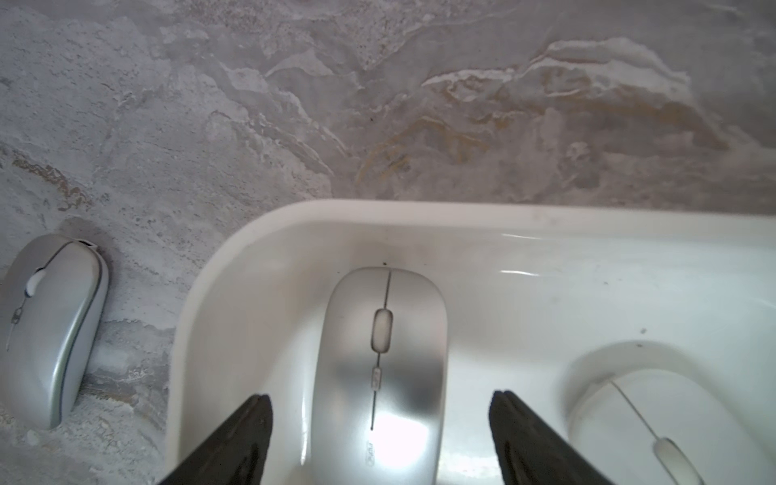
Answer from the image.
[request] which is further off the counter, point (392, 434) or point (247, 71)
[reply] point (392, 434)
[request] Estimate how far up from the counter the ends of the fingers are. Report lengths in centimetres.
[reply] around 4.0 centimeters
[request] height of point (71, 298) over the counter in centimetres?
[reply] around 1.8 centimeters
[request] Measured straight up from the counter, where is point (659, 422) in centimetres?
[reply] around 1.9 centimeters
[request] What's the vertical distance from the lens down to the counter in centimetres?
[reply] around 13.3 centimeters
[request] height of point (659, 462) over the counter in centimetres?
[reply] around 2.3 centimeters
